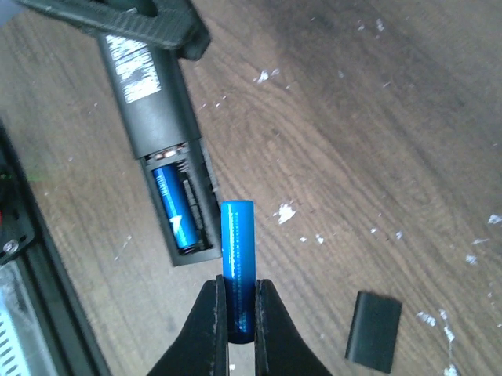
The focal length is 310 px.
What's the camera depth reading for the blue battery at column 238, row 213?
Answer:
around 9.2 cm
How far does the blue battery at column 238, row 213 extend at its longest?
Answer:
around 4.2 cm
